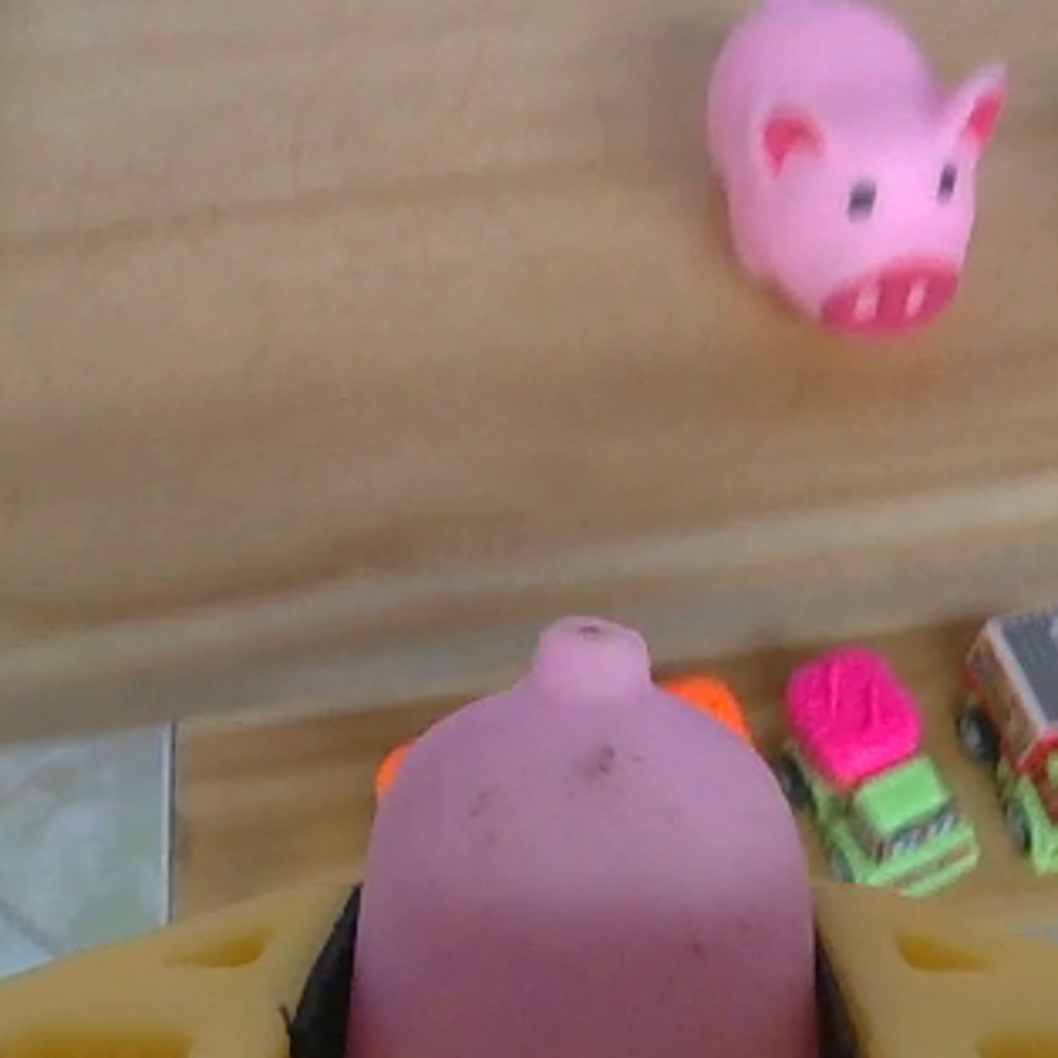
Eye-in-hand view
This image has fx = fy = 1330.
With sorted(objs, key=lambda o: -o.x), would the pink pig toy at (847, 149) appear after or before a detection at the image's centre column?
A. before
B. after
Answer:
A
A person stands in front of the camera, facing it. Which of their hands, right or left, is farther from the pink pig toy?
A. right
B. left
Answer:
A
